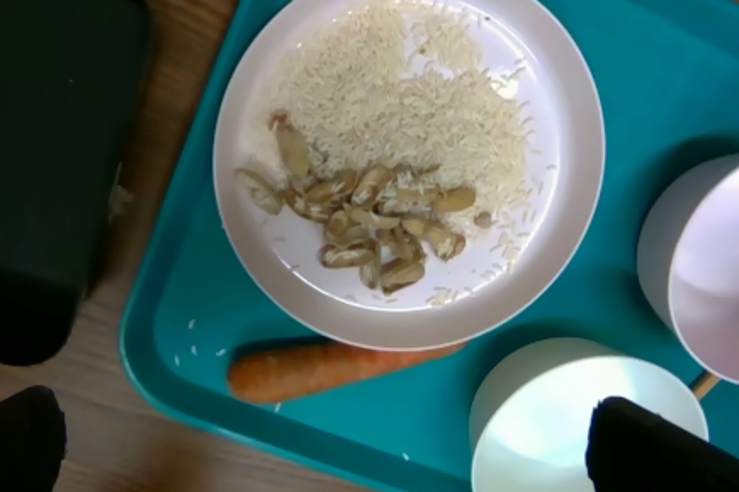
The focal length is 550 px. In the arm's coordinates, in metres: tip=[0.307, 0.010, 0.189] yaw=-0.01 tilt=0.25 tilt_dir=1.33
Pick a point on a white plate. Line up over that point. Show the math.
White plate: pixel (323, 297)
Spot straight below the gripper: (304, 214)
Offset right in the picture: about 0.010 m
Offset up in the picture: about -0.045 m
Picture right, in the arm's axes = (cos(yaw), sin(yaw)) = (cos(-0.01), sin(-0.01)) = (1.000, -0.010)
Picture up, in the arm's axes = (-sin(yaw), cos(yaw)) = (0.010, 1.000)
Move = offset right * picture right + offset up * picture up = 0.010 * (1.000, -0.010) + (-0.045) * (0.010, 1.000) = (0.010, -0.045) m
Goal = tip + move = (0.307, 0.010) + (0.010, -0.045) = (0.317, -0.035) m
Distance to move = sqrt(0.010^2 + (-0.045)^2) = 0.046 m
Lined up already (within 0.02 m)? 0.046 >= 0.02, so no
